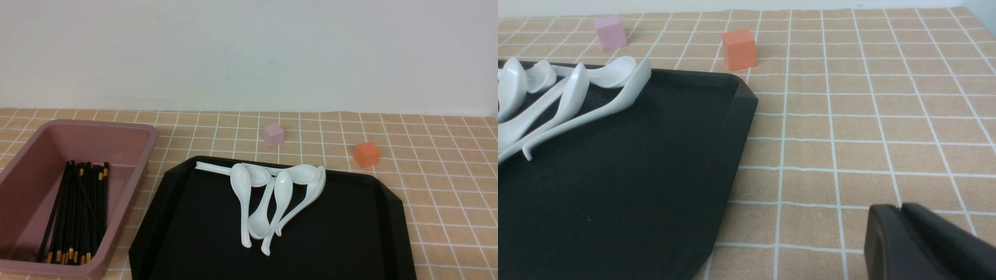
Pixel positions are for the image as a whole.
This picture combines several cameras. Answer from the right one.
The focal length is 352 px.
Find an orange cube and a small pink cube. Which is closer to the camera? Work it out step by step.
Orange cube: at (739, 49), depth ≈ 42.9 cm
Small pink cube: at (611, 31), depth ≈ 49.0 cm
Depths: 42.9 < 49.0
Answer: orange cube
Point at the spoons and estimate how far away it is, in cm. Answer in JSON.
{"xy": [568, 97], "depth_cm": 38.0}
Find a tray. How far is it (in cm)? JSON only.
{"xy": [614, 195], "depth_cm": 30.9}
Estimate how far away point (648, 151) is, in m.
0.345
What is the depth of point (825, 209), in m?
0.286
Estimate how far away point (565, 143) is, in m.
0.360
